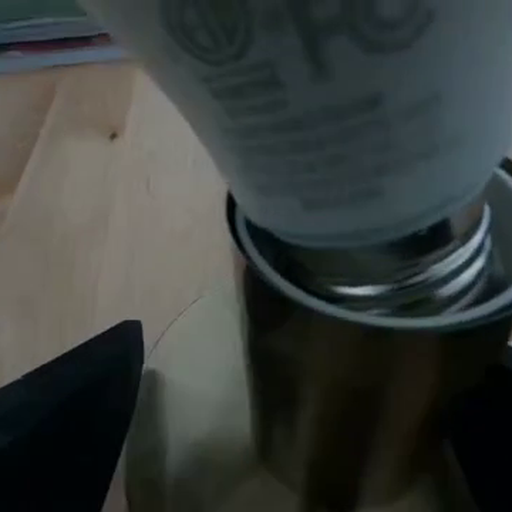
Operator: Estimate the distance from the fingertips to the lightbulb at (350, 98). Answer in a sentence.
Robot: Measured at the fingertips, my distance to the lightbulb at (350, 98) is 7.2 centimeters.
